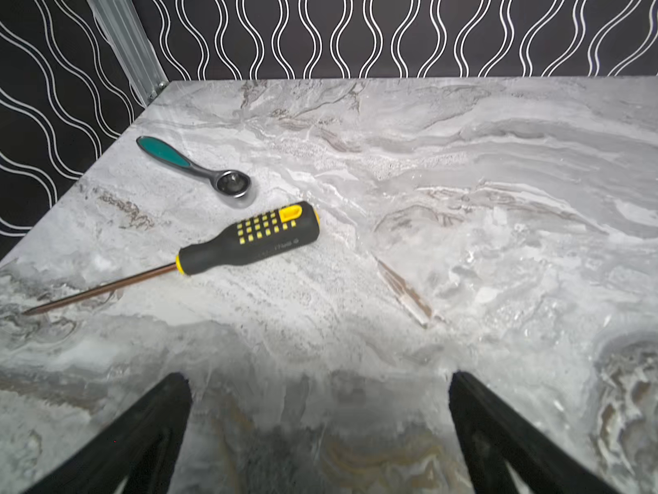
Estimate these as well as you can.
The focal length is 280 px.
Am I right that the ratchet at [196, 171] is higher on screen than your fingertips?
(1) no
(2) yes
(2)
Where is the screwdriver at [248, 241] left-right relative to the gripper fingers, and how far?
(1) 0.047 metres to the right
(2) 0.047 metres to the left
(2)
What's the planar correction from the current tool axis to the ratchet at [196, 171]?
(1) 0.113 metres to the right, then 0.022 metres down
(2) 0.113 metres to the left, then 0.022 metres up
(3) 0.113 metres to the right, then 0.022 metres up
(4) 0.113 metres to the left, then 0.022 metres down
(2)
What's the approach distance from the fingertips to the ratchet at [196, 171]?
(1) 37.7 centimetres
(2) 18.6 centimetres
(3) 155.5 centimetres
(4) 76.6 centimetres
(2)
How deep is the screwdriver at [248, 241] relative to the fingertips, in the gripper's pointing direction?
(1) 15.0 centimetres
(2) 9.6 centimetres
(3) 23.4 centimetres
(2)
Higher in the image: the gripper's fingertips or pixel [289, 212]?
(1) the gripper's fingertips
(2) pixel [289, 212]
(2)
